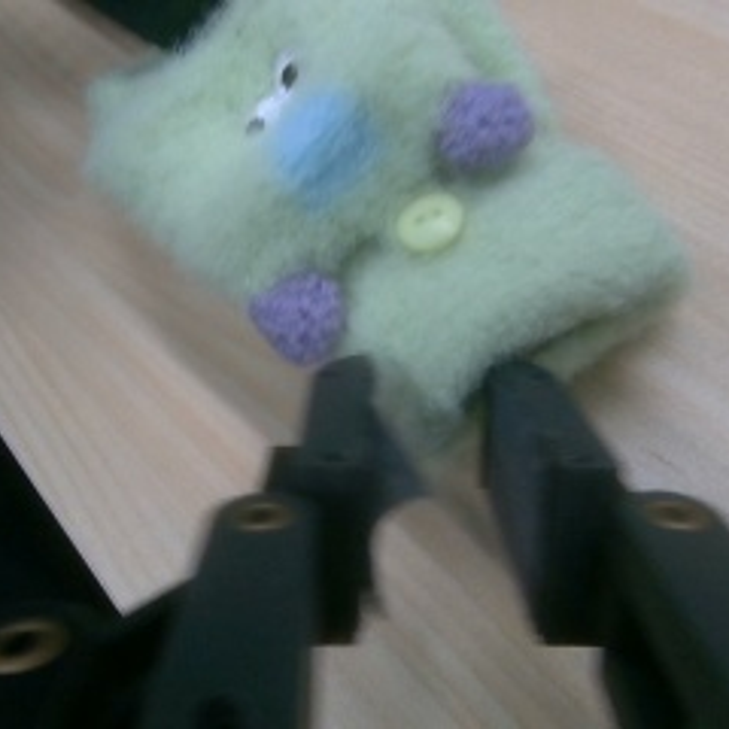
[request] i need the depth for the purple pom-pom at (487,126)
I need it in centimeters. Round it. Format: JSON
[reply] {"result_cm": 9}
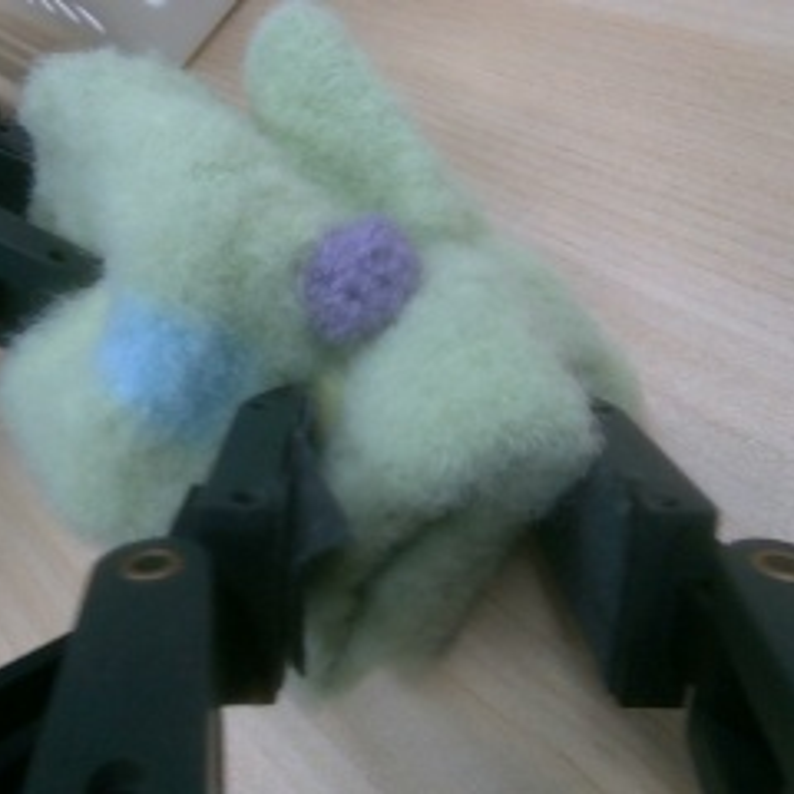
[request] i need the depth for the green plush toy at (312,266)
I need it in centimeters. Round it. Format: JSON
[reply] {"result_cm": 9}
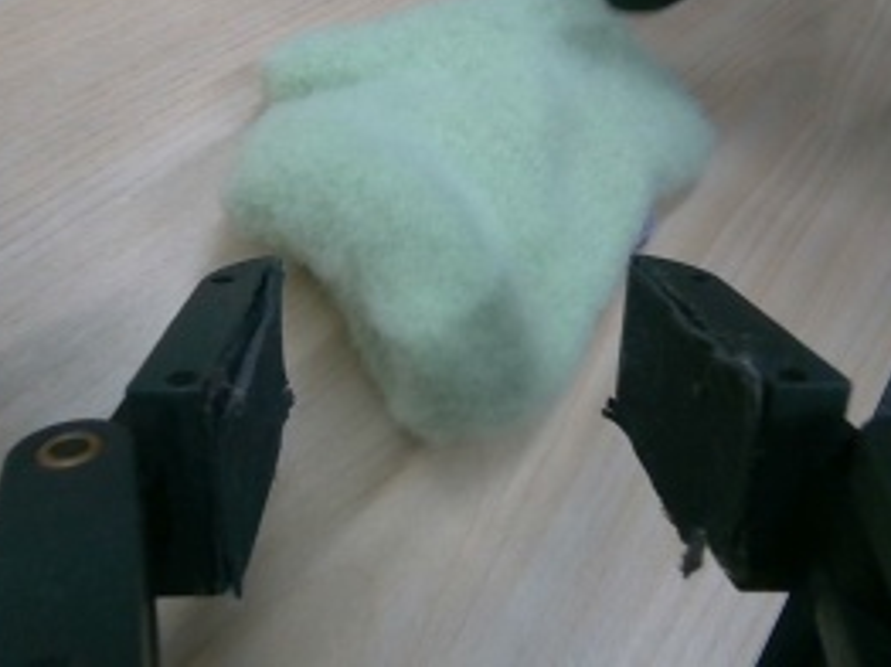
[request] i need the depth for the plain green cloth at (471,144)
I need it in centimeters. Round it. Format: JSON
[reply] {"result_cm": 13}
